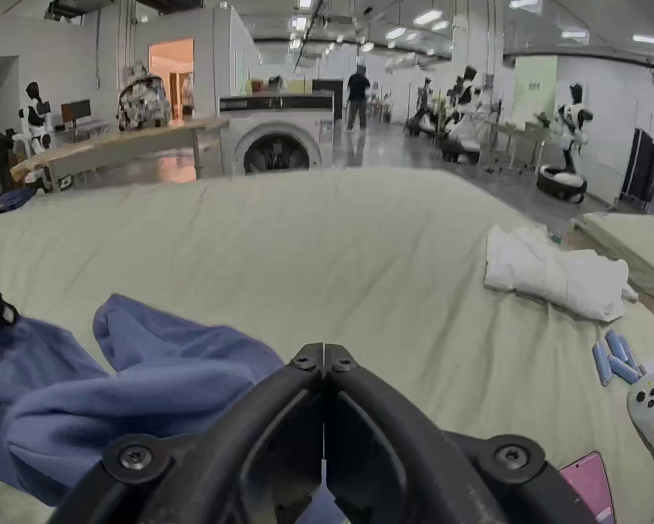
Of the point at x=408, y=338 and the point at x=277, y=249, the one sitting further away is the point at x=277, y=249.
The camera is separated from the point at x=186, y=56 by 14.1 ft.
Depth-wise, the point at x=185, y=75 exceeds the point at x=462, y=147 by 3.6 ft.
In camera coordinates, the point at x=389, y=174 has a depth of 2.8 ft.
